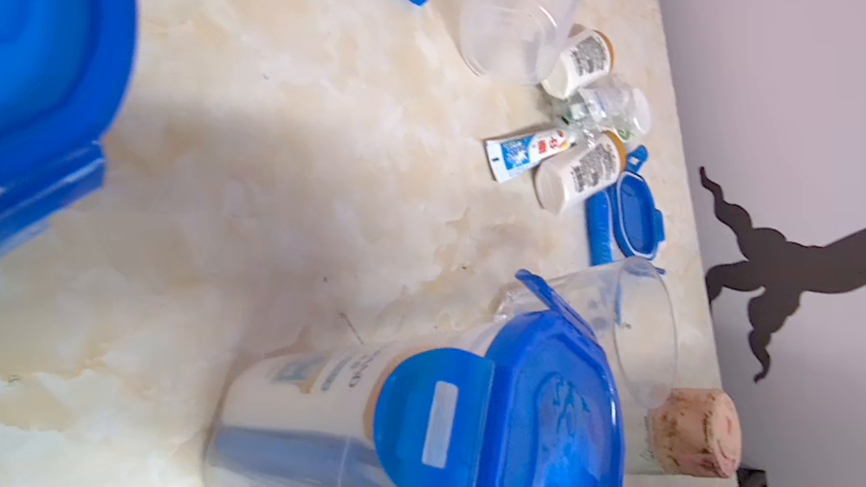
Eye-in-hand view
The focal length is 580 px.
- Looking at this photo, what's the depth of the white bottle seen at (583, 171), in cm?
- 45.5 centimetres
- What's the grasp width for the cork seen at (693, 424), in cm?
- 5.4 centimetres
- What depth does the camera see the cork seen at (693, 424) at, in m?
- 0.340 metres
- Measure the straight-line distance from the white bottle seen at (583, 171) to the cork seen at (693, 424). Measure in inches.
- 7.7 inches
